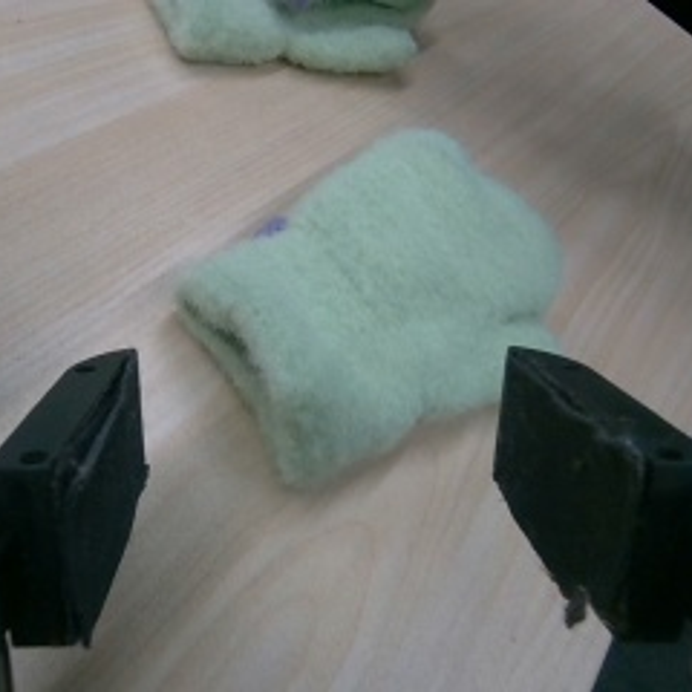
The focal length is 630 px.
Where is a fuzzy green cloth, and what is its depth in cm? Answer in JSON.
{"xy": [356, 315], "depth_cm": 14.9}
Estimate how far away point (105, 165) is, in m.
0.172
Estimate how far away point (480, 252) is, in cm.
16.4
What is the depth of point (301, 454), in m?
0.132
